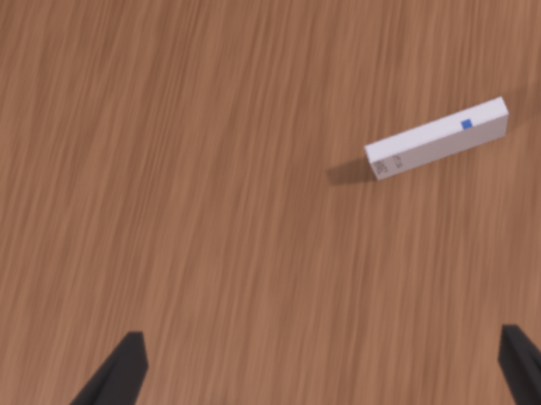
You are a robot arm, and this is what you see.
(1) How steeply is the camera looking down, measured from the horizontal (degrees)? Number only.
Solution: 66
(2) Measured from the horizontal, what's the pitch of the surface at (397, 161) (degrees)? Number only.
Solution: 90
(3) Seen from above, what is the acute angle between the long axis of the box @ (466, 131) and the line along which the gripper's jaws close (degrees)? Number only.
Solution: 15
